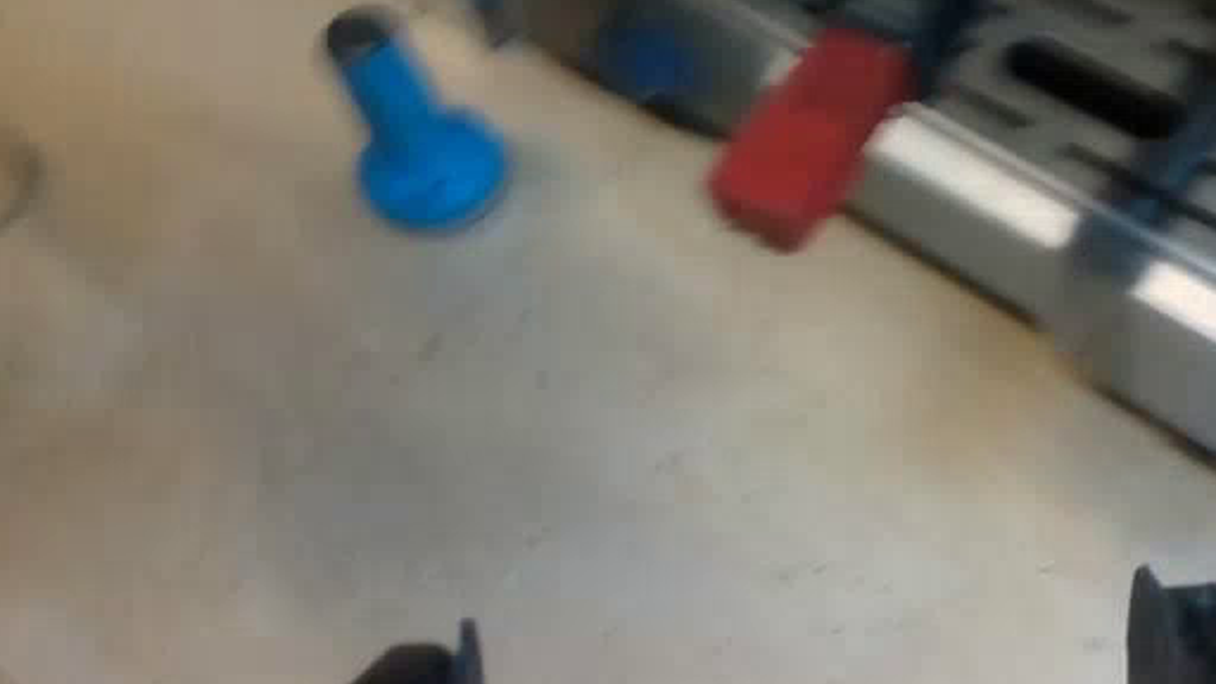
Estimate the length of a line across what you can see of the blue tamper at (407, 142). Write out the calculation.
Real size ≈ 7.1 cm
Opposite edges: (330, 62), (480, 218)
Apparent size = sqrt((480 - 330)^2 + (218 - 62)^2) = 216 px
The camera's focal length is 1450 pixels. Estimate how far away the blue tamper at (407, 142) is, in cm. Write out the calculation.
Depth = focal length * real size / apparent size = 1450 * 7.1 / 216 = 47.7 cm
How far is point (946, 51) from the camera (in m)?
0.321
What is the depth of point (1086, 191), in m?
0.397
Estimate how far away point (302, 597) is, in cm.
42.6
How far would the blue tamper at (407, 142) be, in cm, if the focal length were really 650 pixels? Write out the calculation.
Depth = focal length * real size / apparent size = 650 * 7.1 / 216 = 21.4 cm
